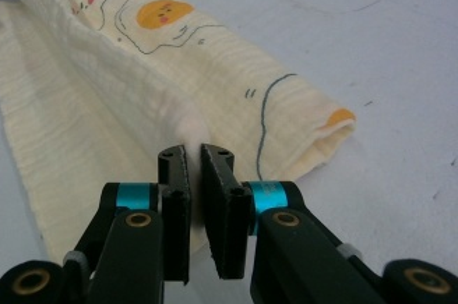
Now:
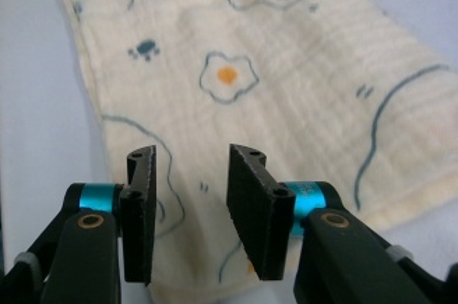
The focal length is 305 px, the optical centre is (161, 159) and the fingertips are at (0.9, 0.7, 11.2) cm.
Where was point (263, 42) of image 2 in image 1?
[172, 75]
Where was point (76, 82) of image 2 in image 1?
[1, 144]
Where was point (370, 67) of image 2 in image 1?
[250, 74]
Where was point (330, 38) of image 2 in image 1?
[218, 60]
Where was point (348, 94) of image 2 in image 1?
[239, 97]
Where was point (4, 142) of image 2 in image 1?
out of view
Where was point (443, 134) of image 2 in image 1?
[306, 112]
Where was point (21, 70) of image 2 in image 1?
out of view
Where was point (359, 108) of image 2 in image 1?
[249, 105]
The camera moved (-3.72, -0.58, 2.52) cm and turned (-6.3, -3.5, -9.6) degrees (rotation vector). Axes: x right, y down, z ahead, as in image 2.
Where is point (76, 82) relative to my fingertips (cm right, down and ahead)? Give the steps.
Match in image 1: (1, 144)
Lens distortion: small
Without the rotation = (1, 144) rotated by (6.3, 3.5, 9.6) degrees = (29, 86)
Parallax in x = 29 − 76 = -47 px
Pixels from centre = 29 − 161 = -132 px
Depth = (focal length × move right − pixels from centre × move ahead) / parallax = (305 × (-3.72) − (-132) × 2.52) / (-47) = (-1134.6 − (-332.64)) / (-47) = -801.96 / (-47) = 17.1 cm
Right of the camera = (x − centre x) × depth / focal length = (76 − 161) × 17.1 / 305 = -4.8 cm
Down from the camera = (y − centre y) × depth / focal length = (82 − 159) × 17.1 / 305 = -4.3 cm
Offset = (right, down, depth) − fingertips = (-4.8, -4.3, 17.1) − (0.9, 0.7, 11.2) = (-5.7, -5.0, 5.9) cm
Would the fingertips close on that exact spot? no
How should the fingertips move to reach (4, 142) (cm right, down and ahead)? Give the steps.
Match in image 1: out of view, so can't triangulate
Depth by eye ≈ 14.9 cm
Right of the camera = (x − centre x) × depth / focal length = (4 − 161) × 14.9 / 305 = -7.7 cm
Down from the camera = (y − centre y) × depth / focal length = (142 − 159) × 14.9 / 305 = -0.8 cm
Offset = (right, down, depth) − fingertips = (-7.7, -0.8, 14.9) − (0.9, 0.7, 11.2) = (-8.6, -1.5, 3.7) cm
Would the fingertips close on that exact spot? no
